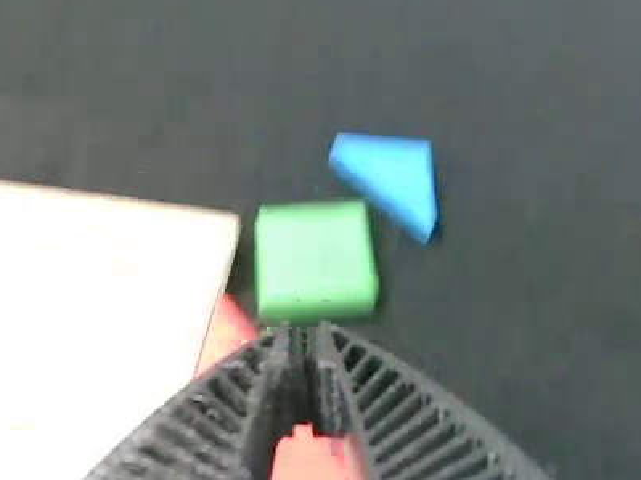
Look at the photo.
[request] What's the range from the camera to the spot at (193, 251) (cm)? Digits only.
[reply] 23.7
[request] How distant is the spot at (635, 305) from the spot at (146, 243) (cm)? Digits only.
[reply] 15.8
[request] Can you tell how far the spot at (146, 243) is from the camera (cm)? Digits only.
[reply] 23.8
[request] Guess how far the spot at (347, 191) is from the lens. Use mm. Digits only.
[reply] 255
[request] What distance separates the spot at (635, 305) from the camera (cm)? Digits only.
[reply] 22.9
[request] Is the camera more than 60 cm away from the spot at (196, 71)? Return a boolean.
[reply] false
